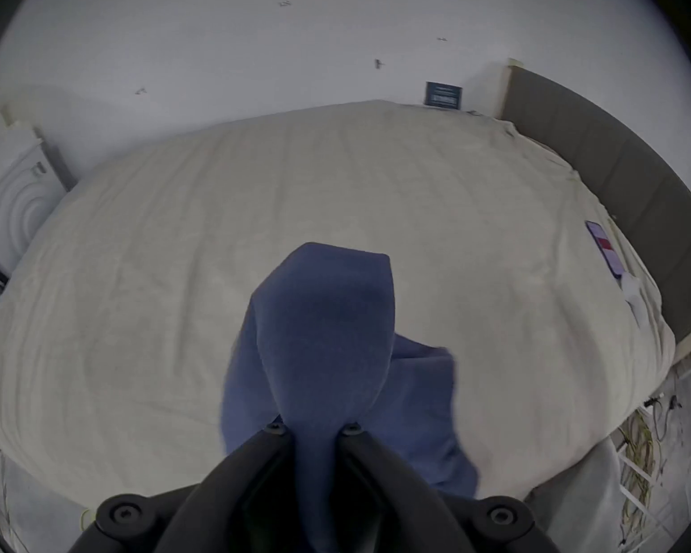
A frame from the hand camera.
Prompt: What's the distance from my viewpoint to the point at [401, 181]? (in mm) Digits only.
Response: 481

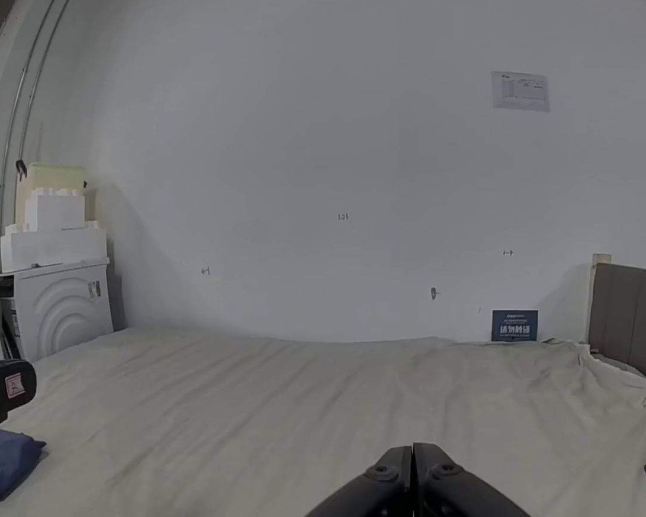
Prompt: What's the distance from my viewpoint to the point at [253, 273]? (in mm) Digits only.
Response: 1400

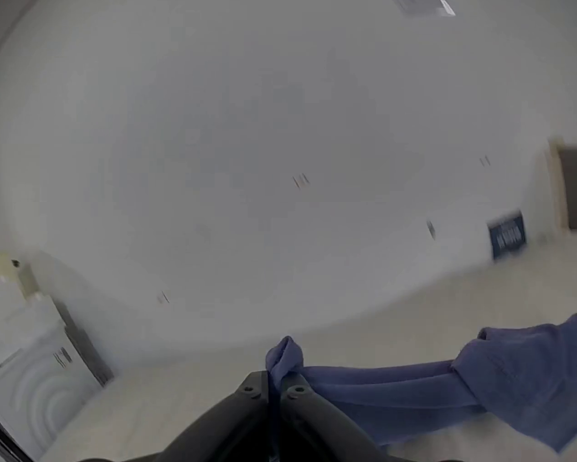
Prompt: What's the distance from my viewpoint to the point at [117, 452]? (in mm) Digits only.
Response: 407

